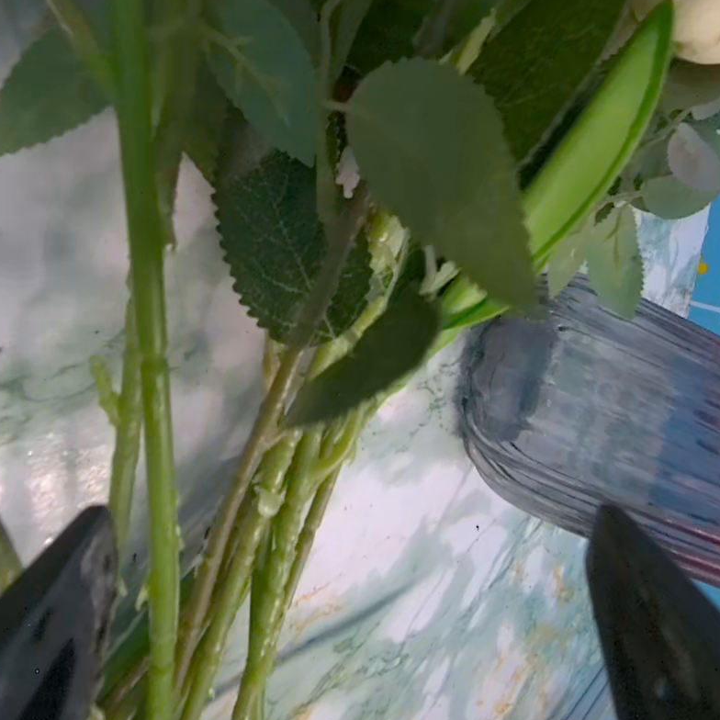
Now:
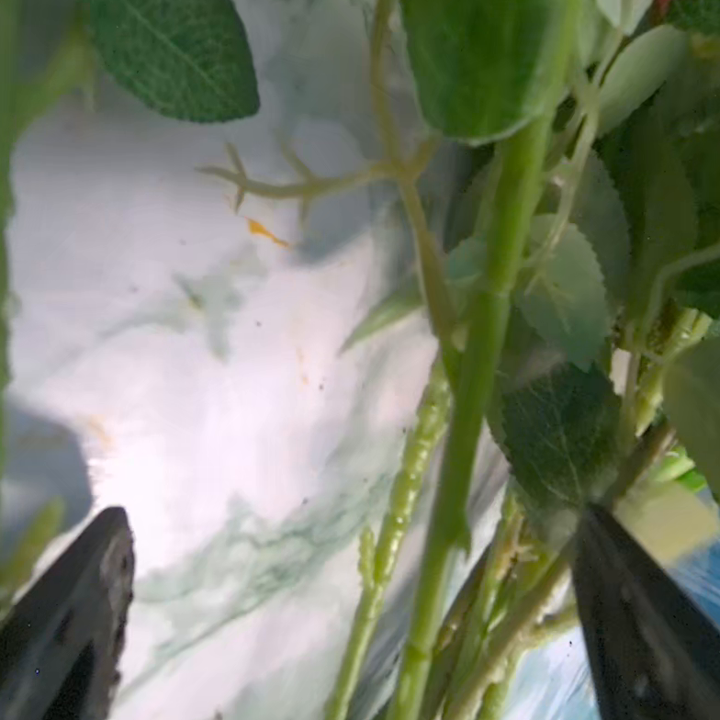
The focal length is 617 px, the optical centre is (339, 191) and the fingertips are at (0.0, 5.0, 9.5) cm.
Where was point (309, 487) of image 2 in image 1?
[3, 335]
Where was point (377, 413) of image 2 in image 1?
[95, 257]
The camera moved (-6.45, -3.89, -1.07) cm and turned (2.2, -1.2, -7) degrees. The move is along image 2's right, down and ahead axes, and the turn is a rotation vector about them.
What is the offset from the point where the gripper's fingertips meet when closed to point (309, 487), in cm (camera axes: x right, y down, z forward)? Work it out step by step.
Same point in image 1: (3, 335)
Lens distortion: small
With the camera's turn undone = (3, 335) rotated by (-2.2, 1.2, 7) degrees = (0, 317)
Disparity in x = 0 - 309 = -309 px
Pixels from centre = 0 - 339 = -339 px
Depth = (focal length · move right - pixels from centre · move ahead) / disparity = (617 · (-6.45) - (-339) · (-1.07)) / (-309) = (-3979.65 - 362.73) / (-309) = -4342.38 / (-309) = 14.1 cm
Right of the camera ≈ -0.7 cm
Down from the camera ≈ 6.3 cm
From the fingertips = (right, down, depth) - fingertips = (-0.7, 6.3, 14.1) - (0.0, 5.0, 9.5) = (-0.7, 1.3, 4.6) cm
Between the fingers? no
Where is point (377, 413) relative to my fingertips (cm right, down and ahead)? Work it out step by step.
Same point in image 1: (95, 257)
Lens distortion: small
With the camera's turn undone = (95, 257) rotated by (-2.2, 1.2, 7) degrees = (101, 251)
Disparity in x = 101 - 377 = -276 px
Pixels from centre = 101 - 339 = -238 px
Depth = (focal length · move right - pixels from centre · move ahead) / disparity = (617 · (-6.45) - (-238) · (-1.07)) / (-276) = (-3979.65 - 254.66) / (-276) = -4234.31 / (-276) = 15.3 cm
Right of the camera ≈ 1.0 cm
Down from the camera ≈ 5.2 cm
From the fingertips = (right, down, depth) - fingertips = (1.0, 5.2, 15.3) - (0.0, 5.0, 9.5) = (1.0, 0.2, 5.8) cm
Between the fingers? no
